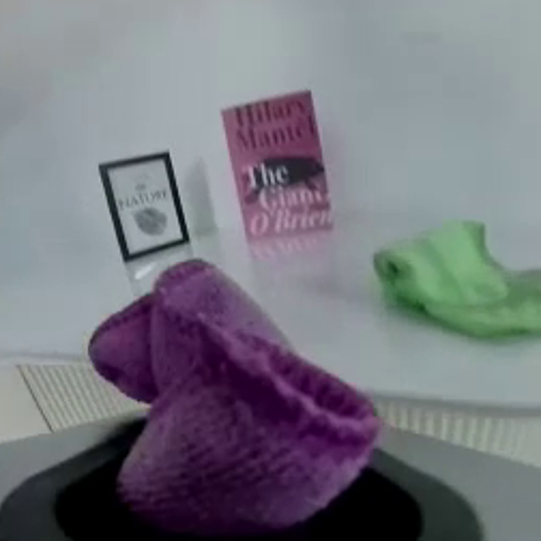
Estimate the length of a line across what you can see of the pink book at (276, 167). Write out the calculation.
Physical span ≈ 15.6 cm
Opposite edges: (234, 176), (322, 158)
Span in pixels = √((322 − 234)² + (176 − 158)²) = 90 px
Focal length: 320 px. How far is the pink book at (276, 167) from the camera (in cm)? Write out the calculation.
Distance from the camera = focal length × physical span ÷ span in pixels = 320 × 15.6 ÷ 90 = 55.5 cm
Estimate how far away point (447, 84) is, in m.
0.472
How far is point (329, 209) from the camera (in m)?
0.549
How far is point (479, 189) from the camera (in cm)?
49.8
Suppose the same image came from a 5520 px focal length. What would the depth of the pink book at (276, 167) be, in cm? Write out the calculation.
Distance from the camera = focal length × physical span ÷ span in pixels = 5520 × 15.6 ÷ 90 = 956.8 cm
